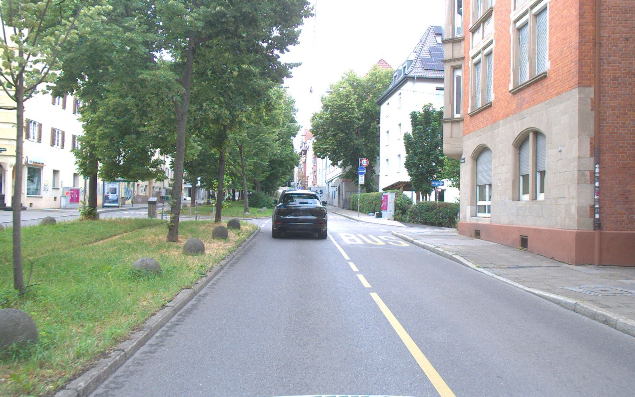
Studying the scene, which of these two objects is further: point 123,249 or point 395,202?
point 395,202

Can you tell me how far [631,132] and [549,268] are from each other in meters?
3.91

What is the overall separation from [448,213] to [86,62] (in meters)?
27.3

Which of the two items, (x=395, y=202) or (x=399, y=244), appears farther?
(x=395, y=202)

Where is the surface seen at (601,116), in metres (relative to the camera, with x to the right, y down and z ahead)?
(6.84, -1.88, 12.89)

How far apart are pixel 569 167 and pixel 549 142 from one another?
4.38 ft

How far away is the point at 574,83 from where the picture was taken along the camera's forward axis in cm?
1326

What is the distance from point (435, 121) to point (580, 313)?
95.8ft

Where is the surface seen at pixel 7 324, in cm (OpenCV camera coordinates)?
(-251, 97, 439)

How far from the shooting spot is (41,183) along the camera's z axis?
129 feet

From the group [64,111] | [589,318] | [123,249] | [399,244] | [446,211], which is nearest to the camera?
[589,318]

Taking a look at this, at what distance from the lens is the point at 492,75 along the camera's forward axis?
1937 cm

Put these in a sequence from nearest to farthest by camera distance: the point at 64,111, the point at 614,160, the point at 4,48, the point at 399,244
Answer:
the point at 4,48 → the point at 614,160 → the point at 399,244 → the point at 64,111

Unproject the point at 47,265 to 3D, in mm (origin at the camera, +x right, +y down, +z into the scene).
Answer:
(-4665, 1095, 9361)

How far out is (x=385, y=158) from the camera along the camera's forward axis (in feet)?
182

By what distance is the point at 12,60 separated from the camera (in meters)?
6.25

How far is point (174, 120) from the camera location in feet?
52.5

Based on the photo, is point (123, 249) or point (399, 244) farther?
point (399, 244)

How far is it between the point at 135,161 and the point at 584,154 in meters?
13.9

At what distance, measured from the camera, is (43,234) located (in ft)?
47.5

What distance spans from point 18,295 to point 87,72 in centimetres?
781

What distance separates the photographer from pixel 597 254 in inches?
505

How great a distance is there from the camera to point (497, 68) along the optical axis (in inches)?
726
